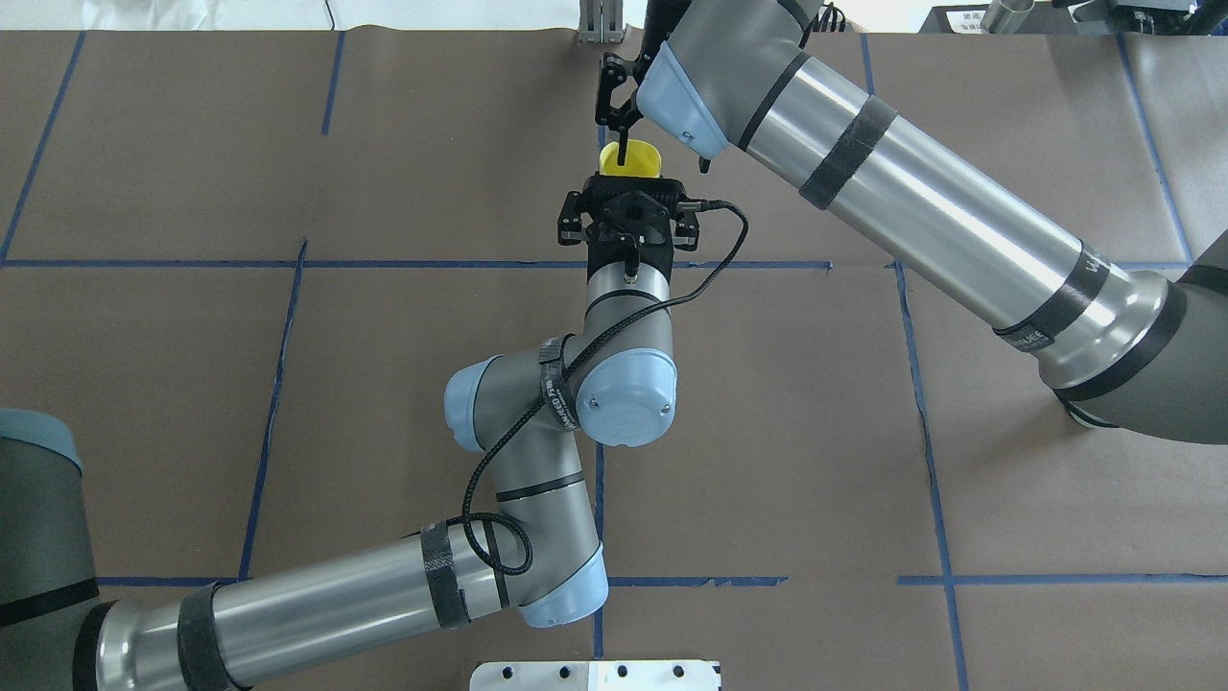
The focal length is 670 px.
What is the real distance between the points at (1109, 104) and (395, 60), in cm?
107.1
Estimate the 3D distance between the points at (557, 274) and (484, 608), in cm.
47.5
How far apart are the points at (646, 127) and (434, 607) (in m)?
0.723
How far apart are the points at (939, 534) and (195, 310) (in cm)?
96.1
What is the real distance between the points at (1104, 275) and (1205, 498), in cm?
59.4
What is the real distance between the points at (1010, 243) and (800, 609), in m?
0.489
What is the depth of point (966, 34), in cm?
105.1
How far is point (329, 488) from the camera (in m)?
0.790
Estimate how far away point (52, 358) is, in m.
0.848
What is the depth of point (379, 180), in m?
0.939
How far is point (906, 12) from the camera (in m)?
1.193
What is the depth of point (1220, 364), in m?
0.391
